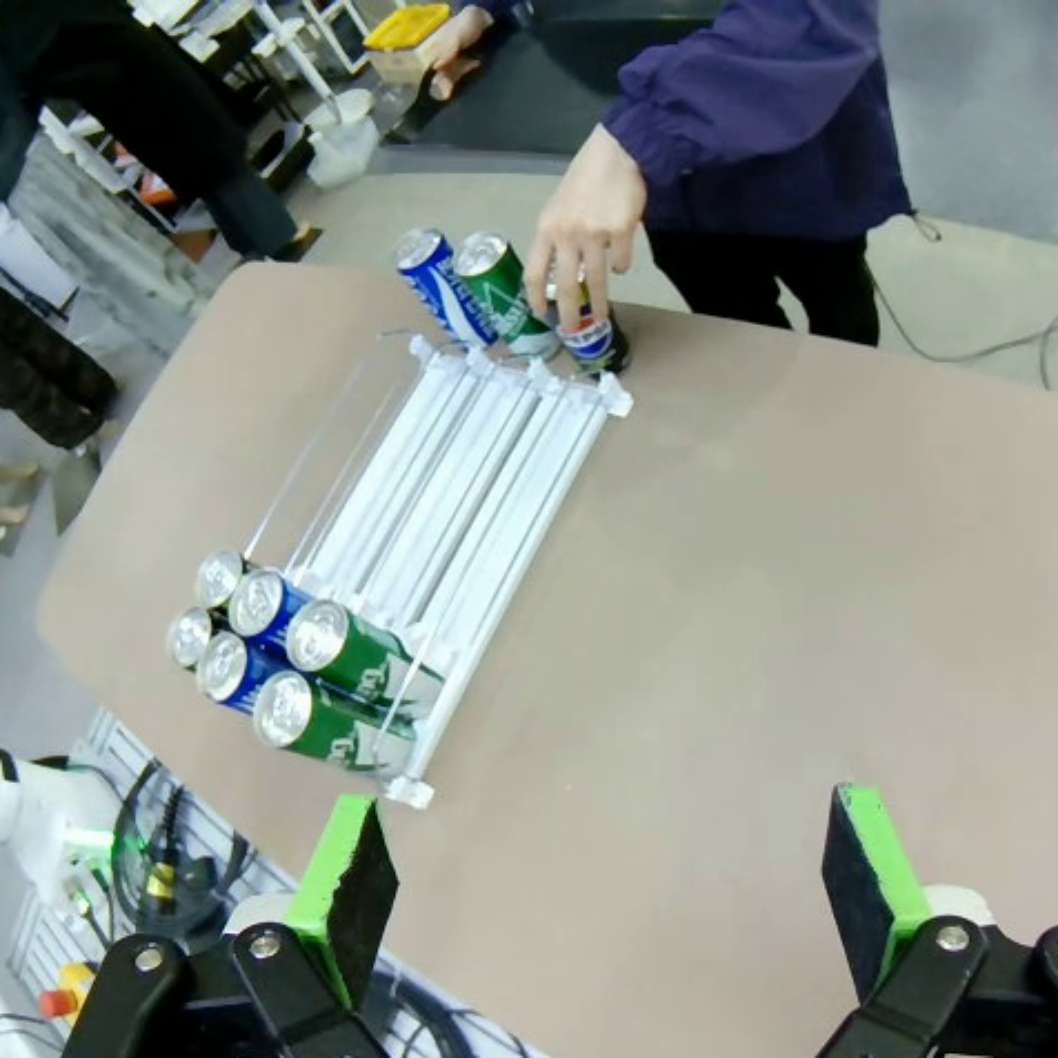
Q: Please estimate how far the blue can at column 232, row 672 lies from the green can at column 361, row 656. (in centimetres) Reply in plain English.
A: The real-world distance between the blue can at column 232, row 672 and the green can at column 361, row 656 is approximately 10.4 cm.
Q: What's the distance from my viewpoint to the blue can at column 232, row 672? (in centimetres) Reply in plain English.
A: Seen from the camera, the blue can at column 232, row 672 lies at a depth of 52.8 cm.
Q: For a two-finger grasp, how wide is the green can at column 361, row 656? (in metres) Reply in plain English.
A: Side to side, the width of the green can at column 361, row 656 is about 0.048 m.
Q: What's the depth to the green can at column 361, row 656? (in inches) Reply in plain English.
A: The green can at column 361, row 656 sits 20.7 in from the camera.
